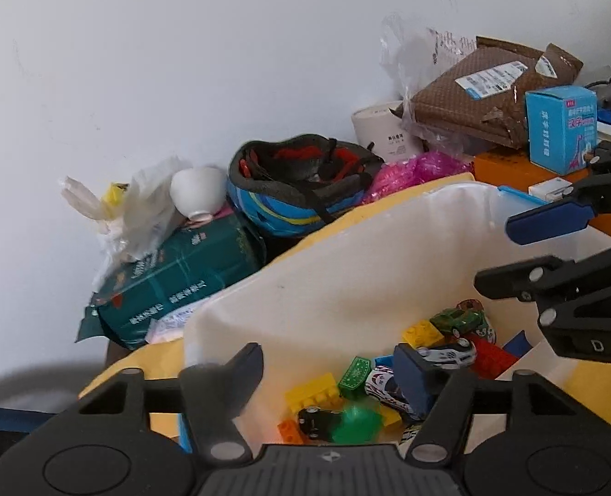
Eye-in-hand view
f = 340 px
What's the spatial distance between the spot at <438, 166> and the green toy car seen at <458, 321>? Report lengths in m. Best guess: 0.29 metres.
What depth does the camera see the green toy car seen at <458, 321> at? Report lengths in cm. The camera is 27 centimetres from the green toy car seen at <458, 321>.
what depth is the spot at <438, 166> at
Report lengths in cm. I'd estimate 48 centimetres.
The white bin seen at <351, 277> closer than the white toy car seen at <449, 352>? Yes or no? No
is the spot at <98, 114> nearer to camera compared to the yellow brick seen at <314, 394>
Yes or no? No
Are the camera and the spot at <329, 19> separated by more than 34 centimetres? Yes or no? Yes
